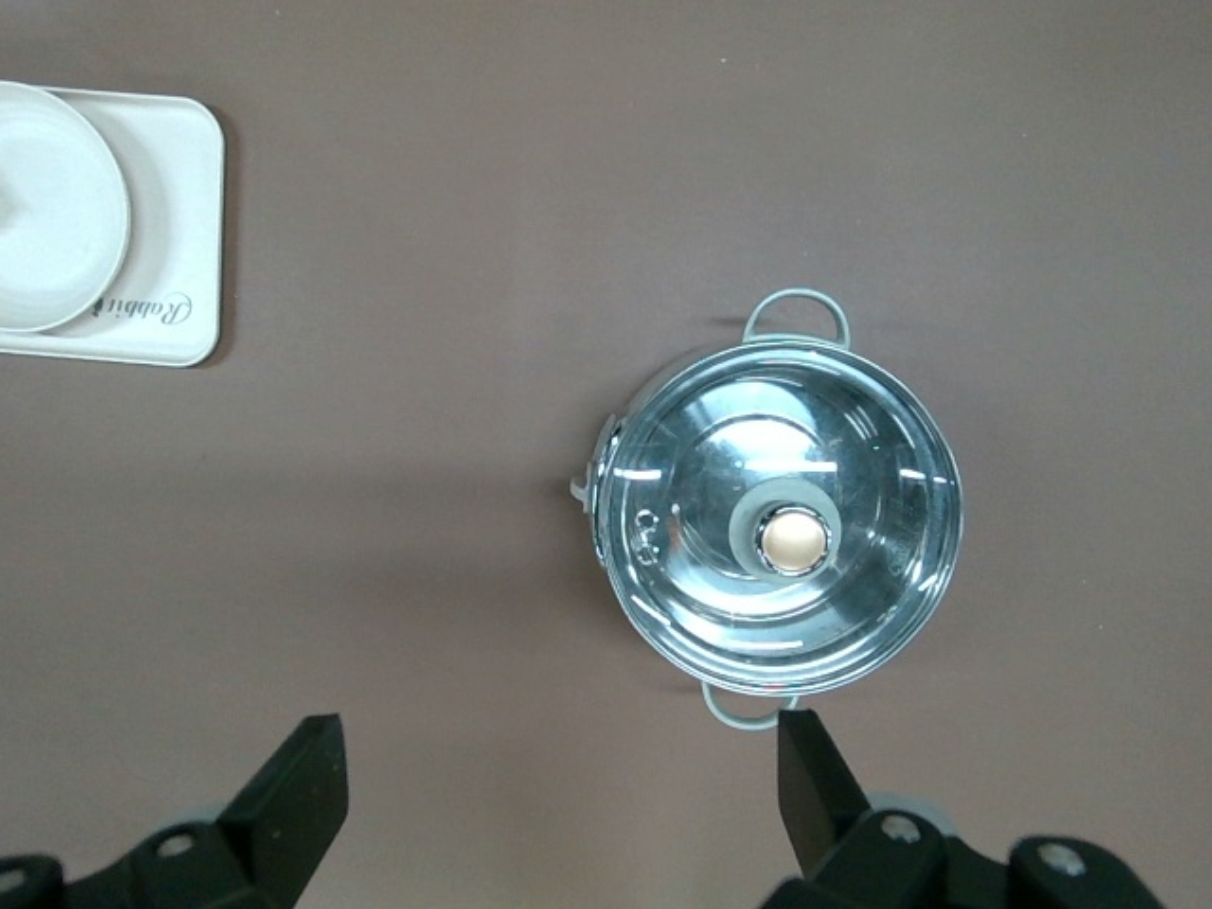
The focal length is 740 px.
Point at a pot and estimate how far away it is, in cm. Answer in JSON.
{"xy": [779, 533], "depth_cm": 43.6}
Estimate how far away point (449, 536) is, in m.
0.633
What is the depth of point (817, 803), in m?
0.119
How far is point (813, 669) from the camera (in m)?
0.515
